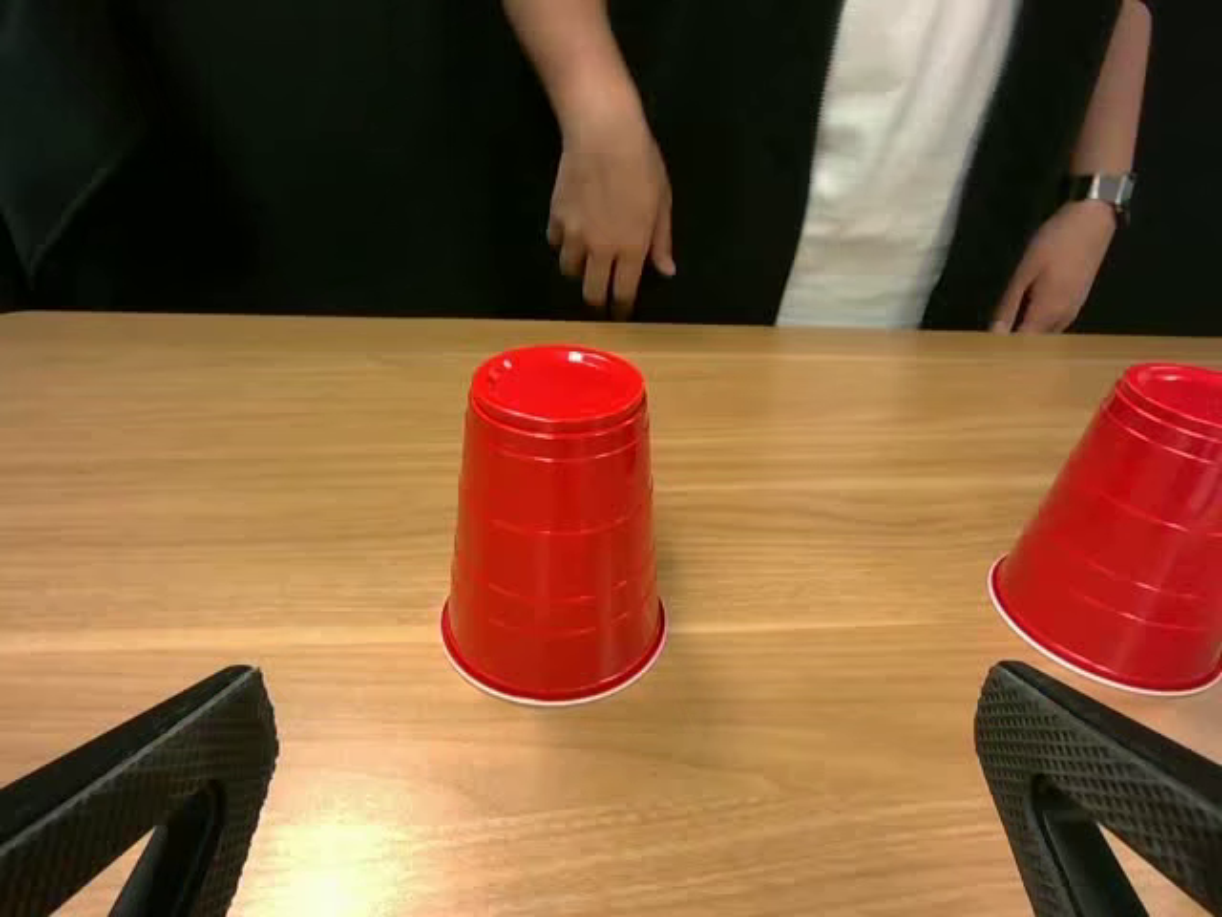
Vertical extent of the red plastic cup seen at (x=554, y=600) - 4.6 in
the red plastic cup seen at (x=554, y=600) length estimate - 5.2 in
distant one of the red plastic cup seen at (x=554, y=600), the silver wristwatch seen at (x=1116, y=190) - the silver wristwatch
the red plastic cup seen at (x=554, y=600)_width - 2.7 in
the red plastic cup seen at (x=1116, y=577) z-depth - 11.4 in
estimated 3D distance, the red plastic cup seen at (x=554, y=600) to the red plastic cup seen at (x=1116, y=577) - 8.6 in
